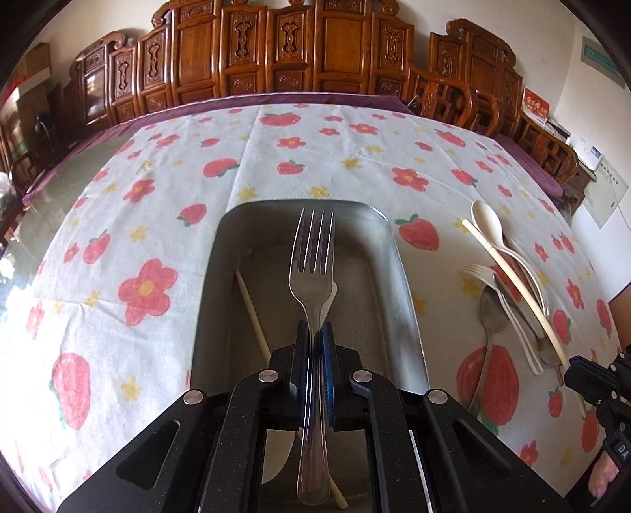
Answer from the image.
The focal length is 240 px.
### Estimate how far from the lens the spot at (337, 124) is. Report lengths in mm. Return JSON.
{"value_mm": 399}

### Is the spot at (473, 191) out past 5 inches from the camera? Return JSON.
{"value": true}

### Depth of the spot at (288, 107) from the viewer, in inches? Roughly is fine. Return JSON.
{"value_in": 18}

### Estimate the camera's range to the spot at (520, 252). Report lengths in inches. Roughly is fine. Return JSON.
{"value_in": 9}

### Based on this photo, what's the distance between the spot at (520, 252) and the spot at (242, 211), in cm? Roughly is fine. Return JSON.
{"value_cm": 34}

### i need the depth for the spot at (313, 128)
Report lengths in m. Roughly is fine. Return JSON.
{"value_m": 0.38}

